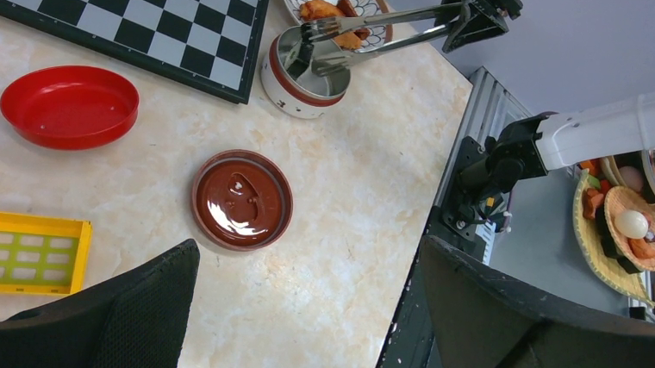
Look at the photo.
Rotating the image by a full turn, which half holds the chessboard near (184, 34), left or right?
A: left
B: right
A: left
Would cropping away the left half of this picture keep the part of the chessboard near (184, 34) in view?
A: no
B: yes
A: no
